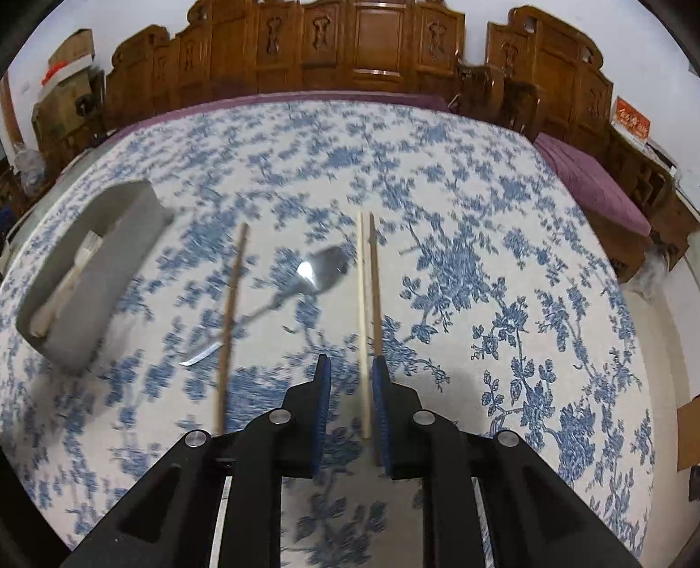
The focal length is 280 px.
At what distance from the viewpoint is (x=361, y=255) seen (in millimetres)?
225

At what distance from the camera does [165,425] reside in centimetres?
13.6

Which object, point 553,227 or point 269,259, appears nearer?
point 269,259

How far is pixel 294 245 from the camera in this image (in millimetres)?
231

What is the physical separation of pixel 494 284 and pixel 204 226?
10.99 inches

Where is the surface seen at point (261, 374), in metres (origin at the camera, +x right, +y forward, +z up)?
(-0.056, 0.163, -0.057)

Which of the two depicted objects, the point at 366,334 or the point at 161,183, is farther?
the point at 161,183

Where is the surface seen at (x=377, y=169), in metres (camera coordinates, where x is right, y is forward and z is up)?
(0.033, 0.312, 0.138)

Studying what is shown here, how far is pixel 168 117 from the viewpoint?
0.971 m

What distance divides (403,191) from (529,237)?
0.483 ft

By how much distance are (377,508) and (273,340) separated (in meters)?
0.126

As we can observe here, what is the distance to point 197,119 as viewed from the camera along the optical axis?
50.5 centimetres

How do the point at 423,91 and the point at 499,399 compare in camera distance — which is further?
the point at 423,91

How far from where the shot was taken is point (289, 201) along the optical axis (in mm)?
271

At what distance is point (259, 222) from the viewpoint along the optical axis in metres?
0.251

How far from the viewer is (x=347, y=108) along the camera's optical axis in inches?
18.65

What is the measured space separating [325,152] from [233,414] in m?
0.324

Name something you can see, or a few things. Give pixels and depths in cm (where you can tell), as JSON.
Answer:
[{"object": "grey tray", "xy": [106, 263]}, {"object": "single darker wooden chopstick", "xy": [229, 311], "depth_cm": 19.1}, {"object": "metal spoon", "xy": [304, 281], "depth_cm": 20.8}]
